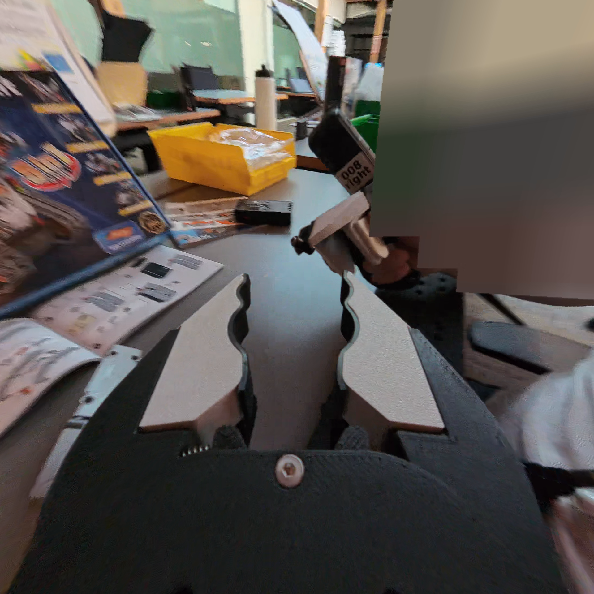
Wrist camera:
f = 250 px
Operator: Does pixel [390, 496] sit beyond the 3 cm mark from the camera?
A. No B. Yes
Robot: B.
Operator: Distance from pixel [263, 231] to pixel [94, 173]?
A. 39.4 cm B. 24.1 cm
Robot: B.
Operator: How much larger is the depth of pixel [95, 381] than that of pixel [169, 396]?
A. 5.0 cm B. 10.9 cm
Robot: B.
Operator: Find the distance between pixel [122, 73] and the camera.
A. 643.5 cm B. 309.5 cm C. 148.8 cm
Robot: C.
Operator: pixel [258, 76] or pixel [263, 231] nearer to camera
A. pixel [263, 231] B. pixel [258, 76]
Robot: A.
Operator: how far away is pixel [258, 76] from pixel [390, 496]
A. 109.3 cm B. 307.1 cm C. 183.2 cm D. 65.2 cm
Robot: A.
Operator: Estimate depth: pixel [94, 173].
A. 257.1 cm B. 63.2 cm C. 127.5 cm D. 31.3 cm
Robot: D.
